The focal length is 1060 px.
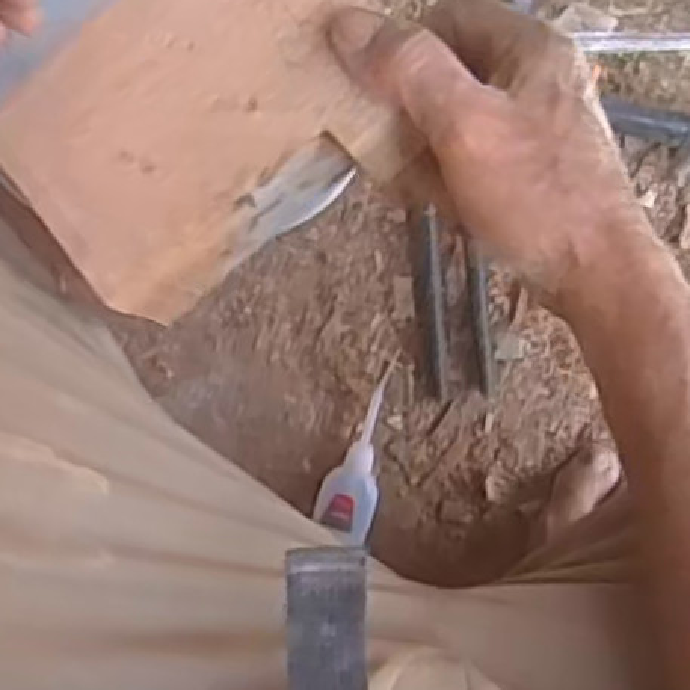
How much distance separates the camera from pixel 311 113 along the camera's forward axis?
387mm

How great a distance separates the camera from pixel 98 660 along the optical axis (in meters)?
0.359

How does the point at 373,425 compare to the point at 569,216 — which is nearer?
the point at 569,216

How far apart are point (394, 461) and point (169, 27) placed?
0.338 m

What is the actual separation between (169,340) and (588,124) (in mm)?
350

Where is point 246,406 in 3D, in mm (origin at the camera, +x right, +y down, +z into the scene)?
(-59, 38, 659)

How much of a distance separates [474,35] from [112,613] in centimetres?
24.6

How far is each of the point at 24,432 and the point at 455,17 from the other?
22.0 centimetres

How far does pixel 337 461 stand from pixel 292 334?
0.083 meters

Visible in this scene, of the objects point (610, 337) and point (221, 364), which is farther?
point (221, 364)

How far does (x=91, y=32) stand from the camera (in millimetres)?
406

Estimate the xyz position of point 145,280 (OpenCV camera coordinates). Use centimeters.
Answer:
(-7.3, -2.4, 40.4)

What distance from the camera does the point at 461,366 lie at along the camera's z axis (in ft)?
2.169

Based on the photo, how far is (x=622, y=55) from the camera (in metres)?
0.630

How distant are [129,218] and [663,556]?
0.227 metres

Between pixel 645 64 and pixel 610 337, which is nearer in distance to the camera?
pixel 610 337

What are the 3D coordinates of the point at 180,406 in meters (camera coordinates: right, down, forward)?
(-0.098, 0.037, 0.657)

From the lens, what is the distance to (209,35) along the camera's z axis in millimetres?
400

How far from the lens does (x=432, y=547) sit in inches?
26.22

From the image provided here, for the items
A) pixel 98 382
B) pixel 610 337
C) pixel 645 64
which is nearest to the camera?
pixel 610 337

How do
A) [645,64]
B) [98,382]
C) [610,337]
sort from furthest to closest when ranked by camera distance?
[645,64]
[98,382]
[610,337]

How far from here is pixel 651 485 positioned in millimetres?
339

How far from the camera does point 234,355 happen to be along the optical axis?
2.150 ft
